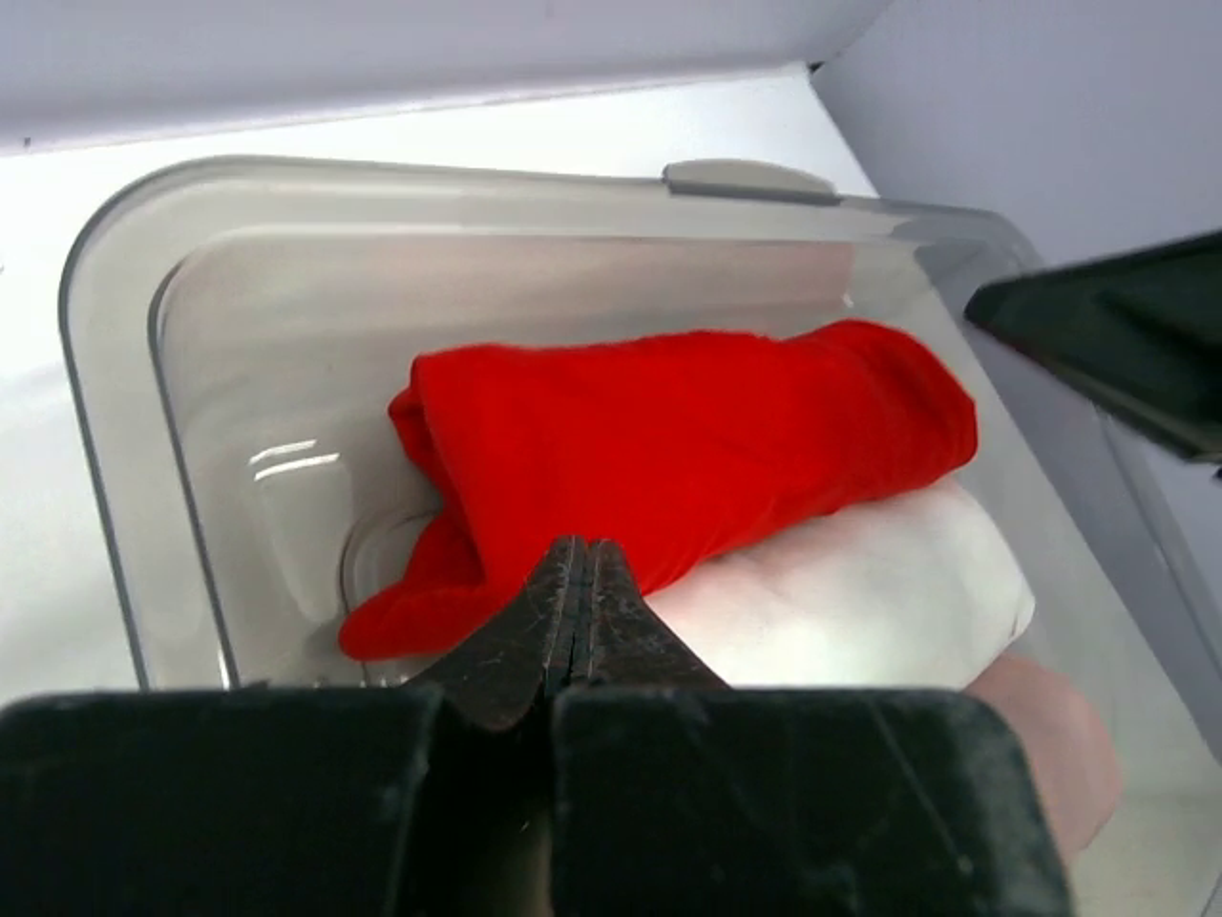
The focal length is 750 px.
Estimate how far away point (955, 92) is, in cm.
49.9
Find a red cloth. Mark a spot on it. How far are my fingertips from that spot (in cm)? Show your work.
Where the fingertips would meet: at (587, 550), depth: about 14.9 cm
Red cloth: at (676, 447), depth: about 23.8 cm
Forward = object depth - fingertip depth = 23.8 - 14.9 = 8.9 cm
Right of the fingertips: about 2.5 cm
Down from the fingertips: about -2.3 cm
Total distance = sqrt(forward^2 + right^2 + down^2) = sqrt(8.9^2 + 2.5^2 + (-2.3)^2) = 9.5 cm
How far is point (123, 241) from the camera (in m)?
0.146
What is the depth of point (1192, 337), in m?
0.206
